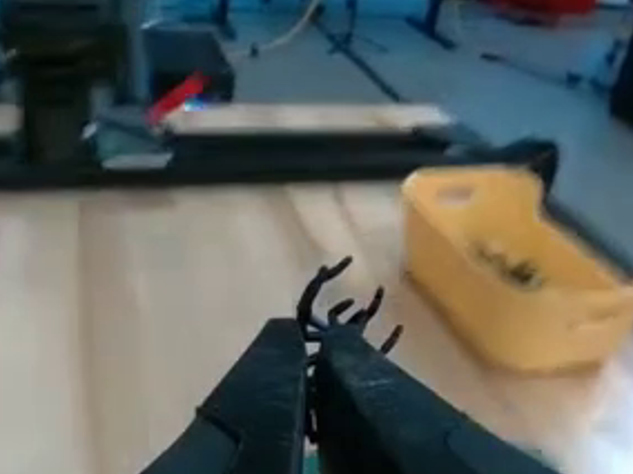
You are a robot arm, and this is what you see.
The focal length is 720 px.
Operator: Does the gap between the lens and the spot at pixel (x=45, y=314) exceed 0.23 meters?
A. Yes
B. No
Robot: A
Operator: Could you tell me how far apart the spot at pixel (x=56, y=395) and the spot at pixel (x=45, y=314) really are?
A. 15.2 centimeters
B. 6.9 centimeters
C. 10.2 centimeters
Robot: B
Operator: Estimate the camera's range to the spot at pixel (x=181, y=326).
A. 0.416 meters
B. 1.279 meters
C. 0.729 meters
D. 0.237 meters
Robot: A
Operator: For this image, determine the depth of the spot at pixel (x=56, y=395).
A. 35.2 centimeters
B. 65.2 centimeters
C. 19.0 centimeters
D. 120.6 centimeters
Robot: A
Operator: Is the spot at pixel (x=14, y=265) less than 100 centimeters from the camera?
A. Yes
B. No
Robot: A
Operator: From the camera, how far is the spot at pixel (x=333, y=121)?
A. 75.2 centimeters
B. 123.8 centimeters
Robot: A
